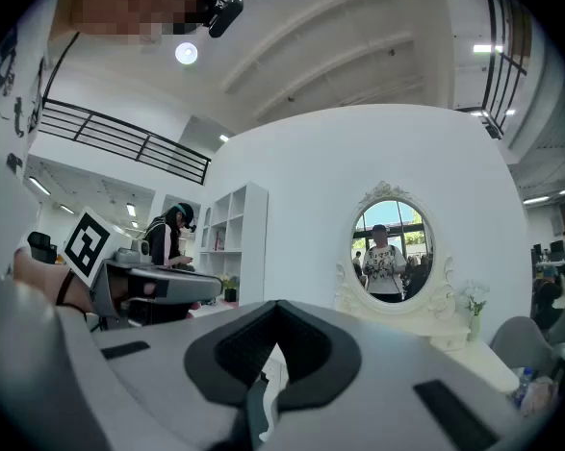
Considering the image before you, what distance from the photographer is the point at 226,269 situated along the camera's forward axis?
1.51 m

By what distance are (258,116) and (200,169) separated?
283.7 cm

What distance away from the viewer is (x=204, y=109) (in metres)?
3.63

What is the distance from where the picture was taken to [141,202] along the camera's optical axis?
2.26 metres

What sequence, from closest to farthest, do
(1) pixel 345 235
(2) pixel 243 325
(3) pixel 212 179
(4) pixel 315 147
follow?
(2) pixel 243 325 < (1) pixel 345 235 < (4) pixel 315 147 < (3) pixel 212 179

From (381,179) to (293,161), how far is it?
849mm

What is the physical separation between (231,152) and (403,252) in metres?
2.94

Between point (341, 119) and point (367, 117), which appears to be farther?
point (341, 119)

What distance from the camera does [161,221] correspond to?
40.22 inches

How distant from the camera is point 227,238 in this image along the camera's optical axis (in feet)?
4.45

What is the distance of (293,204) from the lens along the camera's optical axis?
1.26 metres

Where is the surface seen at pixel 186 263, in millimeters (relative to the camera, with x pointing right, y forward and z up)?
(-832, 1096, -335)

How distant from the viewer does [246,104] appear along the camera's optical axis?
13.223ft

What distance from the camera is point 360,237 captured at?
32.86 inches

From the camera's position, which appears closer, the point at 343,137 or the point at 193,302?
the point at 193,302

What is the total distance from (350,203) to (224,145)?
10.508ft

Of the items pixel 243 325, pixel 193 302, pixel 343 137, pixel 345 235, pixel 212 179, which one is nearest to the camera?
pixel 243 325

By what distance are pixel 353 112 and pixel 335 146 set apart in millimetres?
401

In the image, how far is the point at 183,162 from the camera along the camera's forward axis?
300.8 centimetres

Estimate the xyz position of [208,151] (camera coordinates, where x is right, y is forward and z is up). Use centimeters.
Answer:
(-222.1, 381.8, 225.1)

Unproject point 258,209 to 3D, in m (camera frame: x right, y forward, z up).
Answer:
(-0.230, 1.377, 0.157)

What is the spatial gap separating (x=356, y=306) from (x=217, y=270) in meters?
1.46

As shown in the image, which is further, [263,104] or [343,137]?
[263,104]
